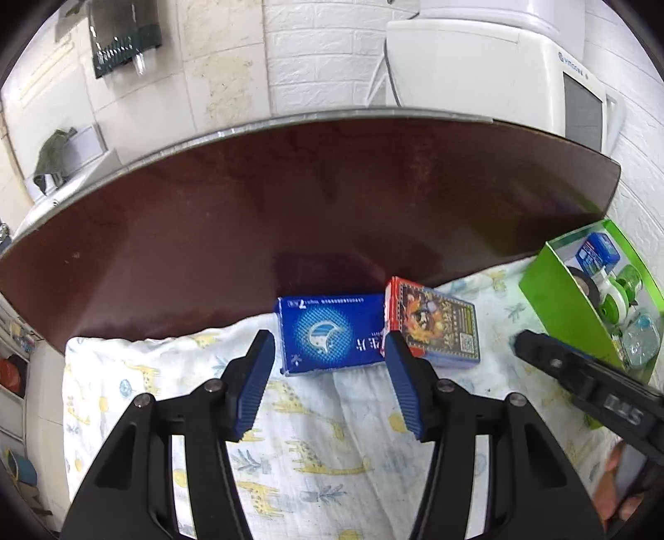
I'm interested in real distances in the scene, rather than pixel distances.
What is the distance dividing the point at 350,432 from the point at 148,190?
7.83 inches

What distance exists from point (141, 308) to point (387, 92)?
0.592 meters

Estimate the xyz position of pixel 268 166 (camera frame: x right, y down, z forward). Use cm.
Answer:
(-3.1, -5.3, 11.5)

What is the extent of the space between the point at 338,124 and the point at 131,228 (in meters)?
0.129

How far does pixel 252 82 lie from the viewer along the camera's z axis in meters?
0.435

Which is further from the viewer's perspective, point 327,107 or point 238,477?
point 327,107

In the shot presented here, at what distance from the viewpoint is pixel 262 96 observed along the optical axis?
47.0 centimetres

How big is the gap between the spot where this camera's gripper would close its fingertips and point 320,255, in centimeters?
5.9

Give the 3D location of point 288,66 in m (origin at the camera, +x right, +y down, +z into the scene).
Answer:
(-0.097, -0.467, 0.428)

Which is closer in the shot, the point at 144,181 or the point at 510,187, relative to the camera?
the point at 144,181

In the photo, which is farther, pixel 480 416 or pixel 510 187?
pixel 510 187

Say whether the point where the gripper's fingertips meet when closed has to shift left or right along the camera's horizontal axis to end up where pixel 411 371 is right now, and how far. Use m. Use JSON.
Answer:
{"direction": "right", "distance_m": 0.030}

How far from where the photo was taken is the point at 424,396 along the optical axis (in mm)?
73

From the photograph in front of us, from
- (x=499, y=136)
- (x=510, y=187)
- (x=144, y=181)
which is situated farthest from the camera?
(x=510, y=187)

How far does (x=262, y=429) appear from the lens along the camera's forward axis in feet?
0.510

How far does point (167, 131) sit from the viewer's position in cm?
44.7

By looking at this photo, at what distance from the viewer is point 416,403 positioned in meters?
0.072

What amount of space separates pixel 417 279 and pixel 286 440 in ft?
0.549

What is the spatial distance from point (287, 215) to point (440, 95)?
36.3 centimetres

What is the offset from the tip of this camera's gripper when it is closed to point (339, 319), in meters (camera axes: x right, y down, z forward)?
(0.006, -0.004, 0.041)

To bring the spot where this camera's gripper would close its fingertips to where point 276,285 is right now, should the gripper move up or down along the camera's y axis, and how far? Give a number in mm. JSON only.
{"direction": "up", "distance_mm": 26}

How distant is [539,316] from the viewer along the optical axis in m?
0.201

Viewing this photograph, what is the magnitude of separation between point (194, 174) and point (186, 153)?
0.039ft

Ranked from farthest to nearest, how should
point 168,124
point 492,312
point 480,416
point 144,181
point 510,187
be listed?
point 168,124, point 492,312, point 510,187, point 144,181, point 480,416

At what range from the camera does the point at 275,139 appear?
0.106 m

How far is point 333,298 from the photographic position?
7.08 inches

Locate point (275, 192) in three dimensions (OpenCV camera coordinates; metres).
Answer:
(-0.029, -0.042, 0.126)
